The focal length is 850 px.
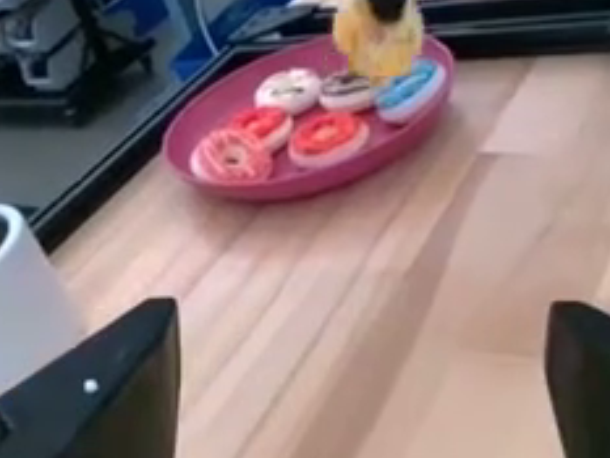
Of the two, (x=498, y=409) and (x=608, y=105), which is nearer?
(x=498, y=409)

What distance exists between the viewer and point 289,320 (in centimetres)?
41.8

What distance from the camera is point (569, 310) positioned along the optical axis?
0.342 feet

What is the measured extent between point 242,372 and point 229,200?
6.39 inches

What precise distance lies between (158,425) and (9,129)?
12.067 ft

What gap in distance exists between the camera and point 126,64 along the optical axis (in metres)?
3.516

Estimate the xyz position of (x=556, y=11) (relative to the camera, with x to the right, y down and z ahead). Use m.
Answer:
(0.179, -0.155, 0.599)

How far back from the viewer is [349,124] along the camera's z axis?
52.5cm

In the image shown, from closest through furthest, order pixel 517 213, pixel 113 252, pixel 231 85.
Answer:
pixel 517 213 < pixel 113 252 < pixel 231 85

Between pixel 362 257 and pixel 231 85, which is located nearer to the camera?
pixel 362 257

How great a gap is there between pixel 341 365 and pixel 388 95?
216 millimetres

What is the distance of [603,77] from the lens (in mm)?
518

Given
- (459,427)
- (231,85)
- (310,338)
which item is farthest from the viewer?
(231,85)

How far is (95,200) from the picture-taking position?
58.2cm

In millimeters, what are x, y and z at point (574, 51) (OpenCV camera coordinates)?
(177, -117, 555)

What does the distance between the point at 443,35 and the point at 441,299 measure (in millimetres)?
269

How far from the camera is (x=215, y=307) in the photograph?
44.5 centimetres

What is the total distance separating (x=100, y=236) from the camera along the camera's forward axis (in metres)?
0.547

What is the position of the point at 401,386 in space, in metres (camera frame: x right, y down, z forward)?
(0.041, 0.066, 0.359)

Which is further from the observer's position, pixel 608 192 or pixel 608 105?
pixel 608 105

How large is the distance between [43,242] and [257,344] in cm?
20.6

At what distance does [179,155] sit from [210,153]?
0.032 metres

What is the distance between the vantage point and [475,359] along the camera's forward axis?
359 mm
